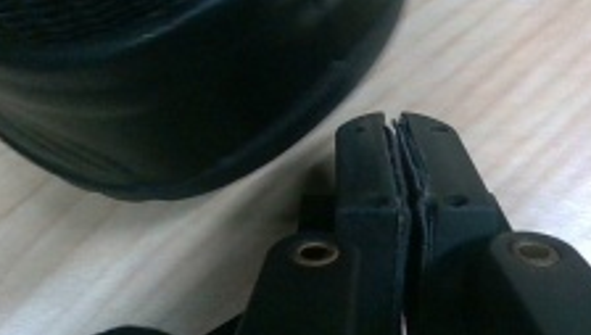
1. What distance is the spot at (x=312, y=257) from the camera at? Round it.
Its depth is about 8 cm.
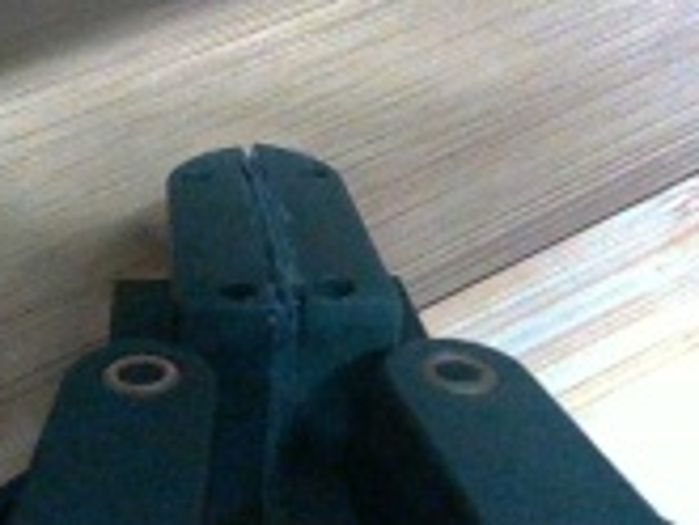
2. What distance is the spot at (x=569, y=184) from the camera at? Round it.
Its depth is about 13 cm.
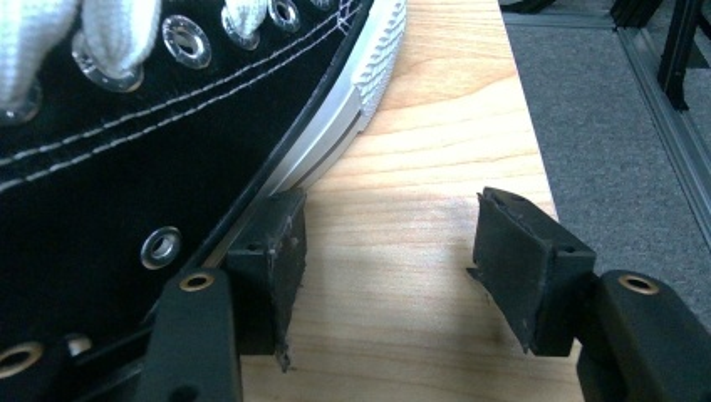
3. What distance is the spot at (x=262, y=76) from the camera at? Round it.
Its depth is about 8 cm.
